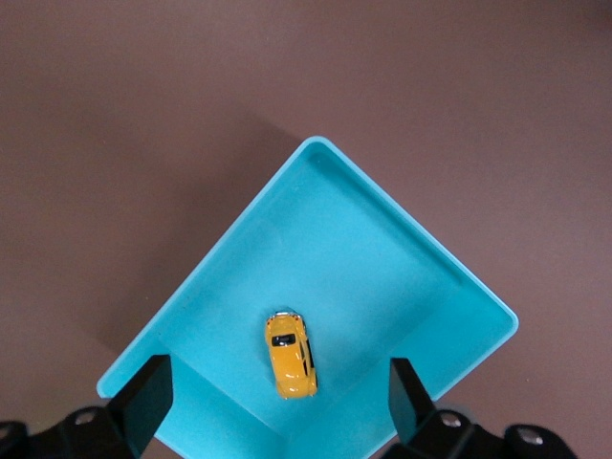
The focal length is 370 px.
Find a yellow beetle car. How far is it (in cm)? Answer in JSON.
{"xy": [292, 355], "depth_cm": 39.2}
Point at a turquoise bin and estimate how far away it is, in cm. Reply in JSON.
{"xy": [362, 258], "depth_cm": 39.5}
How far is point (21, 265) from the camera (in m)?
0.423
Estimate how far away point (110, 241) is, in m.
0.410
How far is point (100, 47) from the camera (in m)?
0.363
